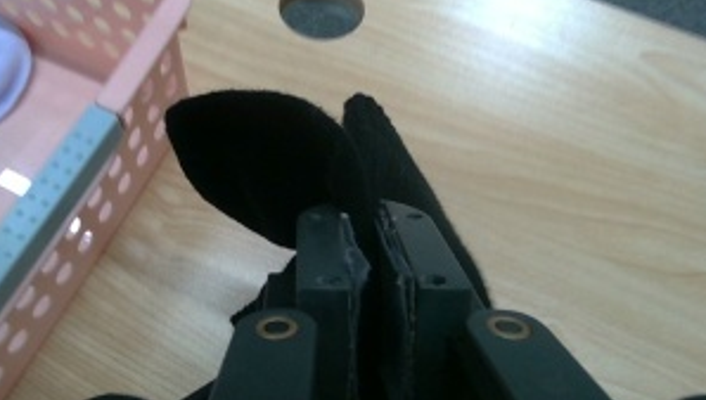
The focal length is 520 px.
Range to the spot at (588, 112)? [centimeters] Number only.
29.3

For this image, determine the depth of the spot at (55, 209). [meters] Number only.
0.151

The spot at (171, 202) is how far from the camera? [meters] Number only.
0.241

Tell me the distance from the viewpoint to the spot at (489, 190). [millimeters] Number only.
265

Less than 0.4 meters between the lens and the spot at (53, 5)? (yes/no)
Yes.

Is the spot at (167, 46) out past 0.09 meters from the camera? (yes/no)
Yes.

